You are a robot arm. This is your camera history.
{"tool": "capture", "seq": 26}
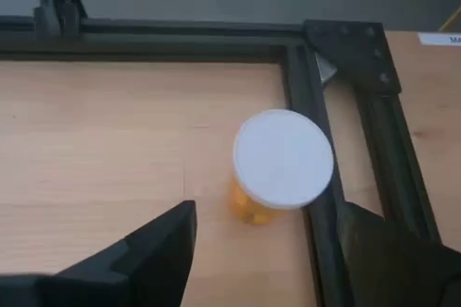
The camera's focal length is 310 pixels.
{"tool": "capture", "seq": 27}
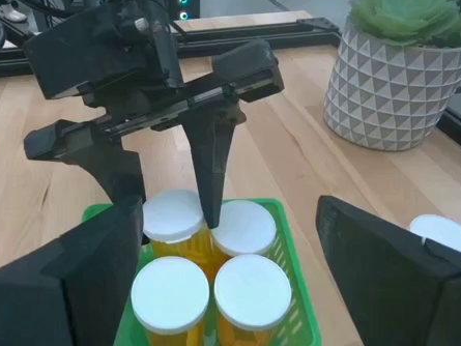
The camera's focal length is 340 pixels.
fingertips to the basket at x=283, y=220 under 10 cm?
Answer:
Nope.
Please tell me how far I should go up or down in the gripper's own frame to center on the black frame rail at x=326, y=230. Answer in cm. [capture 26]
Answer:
down: 3.8
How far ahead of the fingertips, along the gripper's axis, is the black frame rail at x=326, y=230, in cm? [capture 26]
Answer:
5.6
